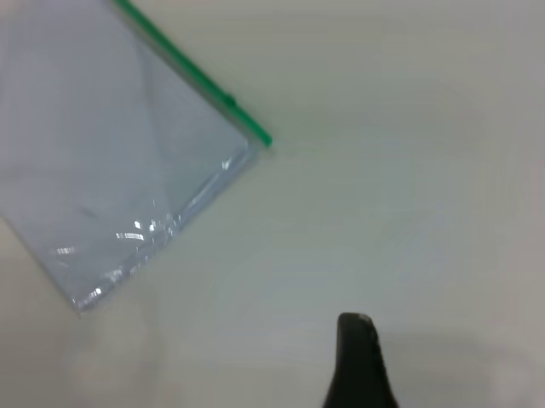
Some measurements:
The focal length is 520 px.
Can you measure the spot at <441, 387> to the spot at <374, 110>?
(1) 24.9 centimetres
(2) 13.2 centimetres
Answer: (1)
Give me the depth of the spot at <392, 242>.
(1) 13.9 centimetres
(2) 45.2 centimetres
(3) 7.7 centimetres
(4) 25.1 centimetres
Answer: (2)
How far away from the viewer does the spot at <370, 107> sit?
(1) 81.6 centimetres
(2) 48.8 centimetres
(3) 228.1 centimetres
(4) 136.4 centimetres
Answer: (2)
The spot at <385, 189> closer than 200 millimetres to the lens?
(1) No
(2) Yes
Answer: (1)
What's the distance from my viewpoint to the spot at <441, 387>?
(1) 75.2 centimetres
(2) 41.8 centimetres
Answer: (2)
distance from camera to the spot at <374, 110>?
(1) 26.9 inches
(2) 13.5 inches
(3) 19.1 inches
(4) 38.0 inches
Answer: (3)
